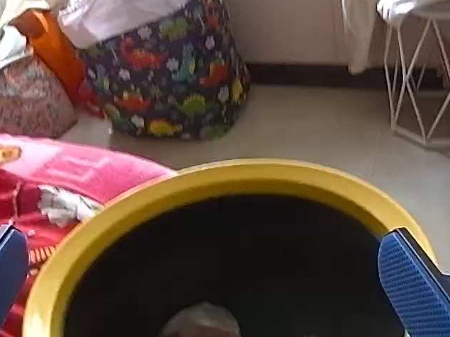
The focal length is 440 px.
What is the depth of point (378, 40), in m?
1.247
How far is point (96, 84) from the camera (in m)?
1.417
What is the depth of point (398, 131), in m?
1.212
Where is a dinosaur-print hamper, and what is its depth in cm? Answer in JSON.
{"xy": [172, 76], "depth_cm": 129.0}
